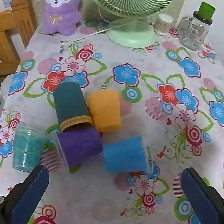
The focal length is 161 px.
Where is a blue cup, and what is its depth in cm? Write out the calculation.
Position in the image: (125, 153)
Opposite edges: (103, 154), (147, 154)
Apparent span = 147 - 103 = 44 px
Real span ~ 7.6 cm
Depth = focal length * real span / apparent span = 161 * 7.6 / 44 = 27.8 cm
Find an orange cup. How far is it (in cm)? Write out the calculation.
Position in the image: (104, 110)
Opposite edges: (101, 89), (110, 131)
Apparent span = sqrt((110 - 101)**2 + (131 - 89)**2) = 43 px
Real span ~ 8.5 cm
Depth = focal length * real span / apparent span = 161 * 8.5 / 43 = 31.8 cm
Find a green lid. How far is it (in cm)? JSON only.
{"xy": [206, 11], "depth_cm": 36.5}
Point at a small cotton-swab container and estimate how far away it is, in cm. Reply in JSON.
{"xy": [163, 24], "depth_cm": 48.7}
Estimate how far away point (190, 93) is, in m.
0.417
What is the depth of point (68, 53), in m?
0.446
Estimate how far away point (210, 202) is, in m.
0.068
